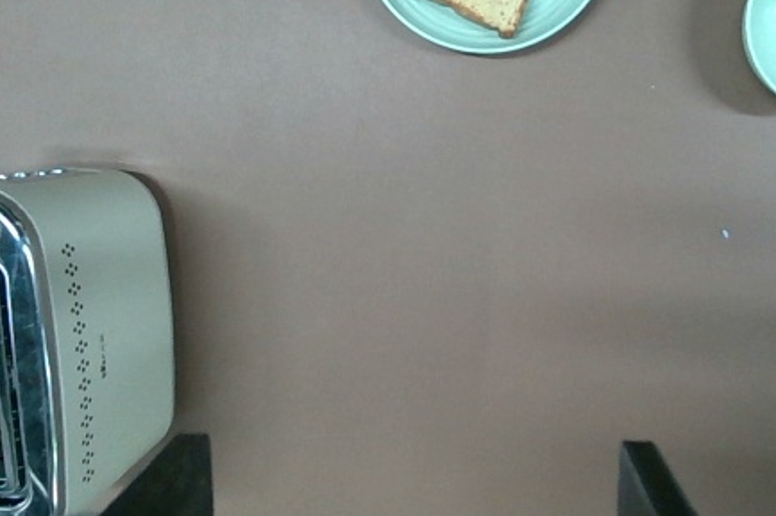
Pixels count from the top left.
sideways move needed to align with the silver toaster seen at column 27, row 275? (Unit: mm) Return JSON. Positive means right. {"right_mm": -259}
find the forward offset of the silver toaster from the fingertips along the gripper's axis
(Unit: mm) Return JSON. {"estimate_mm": 264}
In the wrist cam view, is the silver toaster up or down from where the gripper points, and by how much? (Unit: mm) Return JSON. Count up as positive. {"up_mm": 2}
